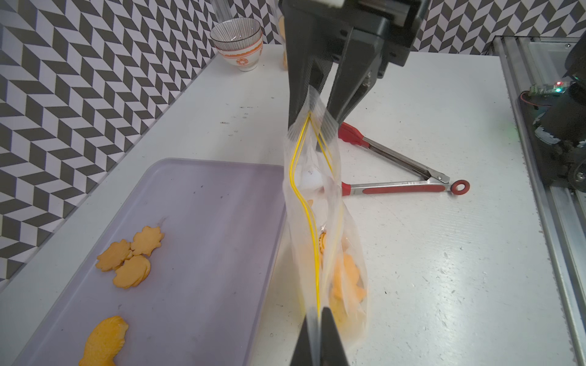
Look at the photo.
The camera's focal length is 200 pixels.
the tray @ (205, 221) distance from viewpoint (inches) = 12.1
depth at point (170, 148) (inches) = 15.7
depth of point (127, 80) (inches) = 16.8
measured depth of point (183, 270) (inches) = 10.8
nearer to lens (point (330, 328) / point (445, 27)) = point (330, 328)
measured depth of point (201, 223) (inches) = 12.1
measured depth of point (546, 202) (inches) = 10.4
real distance the tray @ (205, 221) to point (170, 148) (inches) = 7.4
